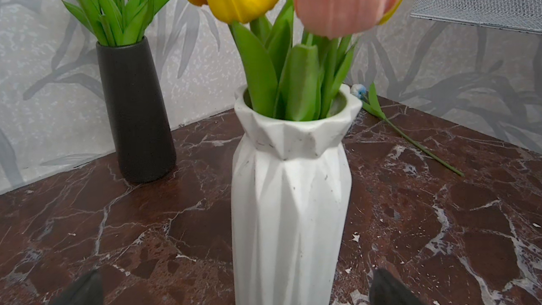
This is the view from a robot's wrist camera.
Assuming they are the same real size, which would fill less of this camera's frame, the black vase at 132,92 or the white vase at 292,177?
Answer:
the black vase
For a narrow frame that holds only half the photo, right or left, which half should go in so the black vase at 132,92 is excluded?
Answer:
right
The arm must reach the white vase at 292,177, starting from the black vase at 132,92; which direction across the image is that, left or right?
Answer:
right
